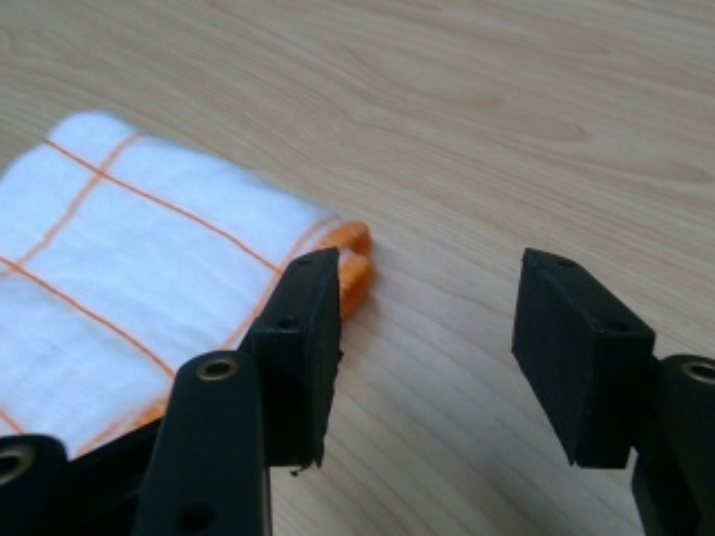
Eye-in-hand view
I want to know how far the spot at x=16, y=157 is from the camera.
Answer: Looks like 24.9 centimetres.
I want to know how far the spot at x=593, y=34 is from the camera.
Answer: Looks like 24.5 centimetres.
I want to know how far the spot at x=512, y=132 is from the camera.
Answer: Looks like 21.0 centimetres.
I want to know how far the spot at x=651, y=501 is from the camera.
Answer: Looks like 6.3 centimetres.
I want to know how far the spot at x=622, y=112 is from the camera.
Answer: Looks like 20.7 centimetres.
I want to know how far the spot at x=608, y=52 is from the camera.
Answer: Looks like 23.4 centimetres.
